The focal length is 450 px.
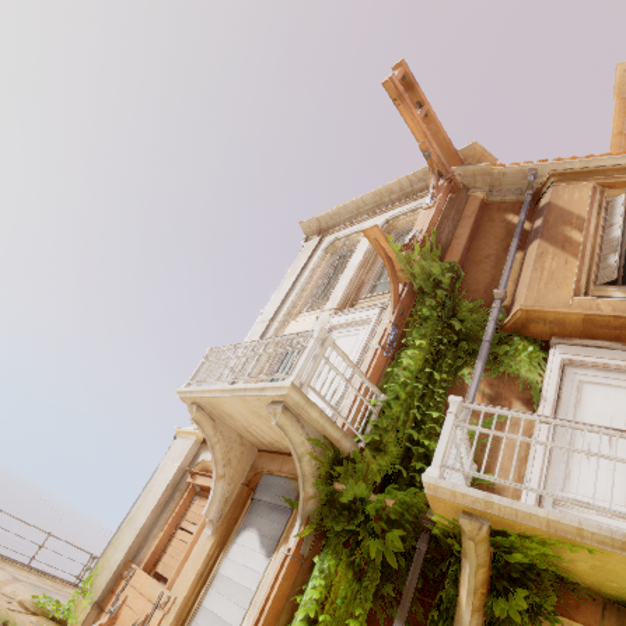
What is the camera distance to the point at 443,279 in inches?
369

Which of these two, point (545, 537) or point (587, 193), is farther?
point (587, 193)

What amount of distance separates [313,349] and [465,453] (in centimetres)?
262

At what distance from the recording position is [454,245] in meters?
10.1

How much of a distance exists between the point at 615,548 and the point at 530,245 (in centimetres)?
657

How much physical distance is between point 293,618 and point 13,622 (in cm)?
516

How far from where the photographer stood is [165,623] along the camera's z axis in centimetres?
734

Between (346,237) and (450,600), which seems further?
(346,237)

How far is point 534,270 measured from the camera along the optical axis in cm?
848

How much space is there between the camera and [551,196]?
972 cm

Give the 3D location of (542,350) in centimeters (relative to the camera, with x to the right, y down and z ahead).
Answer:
(389, 67, 787)

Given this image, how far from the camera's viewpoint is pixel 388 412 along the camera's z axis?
25.0ft

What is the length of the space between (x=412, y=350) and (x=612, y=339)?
3.09 metres

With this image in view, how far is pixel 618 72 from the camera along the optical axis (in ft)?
39.5

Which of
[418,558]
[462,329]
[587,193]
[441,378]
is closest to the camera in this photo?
[418,558]

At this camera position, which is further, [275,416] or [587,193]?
[587,193]

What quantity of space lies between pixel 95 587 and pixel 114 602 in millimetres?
765

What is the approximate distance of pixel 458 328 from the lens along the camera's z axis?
853cm

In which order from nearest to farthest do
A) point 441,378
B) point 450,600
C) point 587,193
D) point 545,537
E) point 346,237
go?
point 545,537 → point 450,600 → point 441,378 → point 587,193 → point 346,237

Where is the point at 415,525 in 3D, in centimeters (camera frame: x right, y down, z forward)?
(141, 297, 619)

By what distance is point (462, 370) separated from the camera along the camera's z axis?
26.6ft

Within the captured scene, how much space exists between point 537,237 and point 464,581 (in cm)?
667

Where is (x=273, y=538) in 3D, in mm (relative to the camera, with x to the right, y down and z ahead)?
(-683, 3882, 7471)
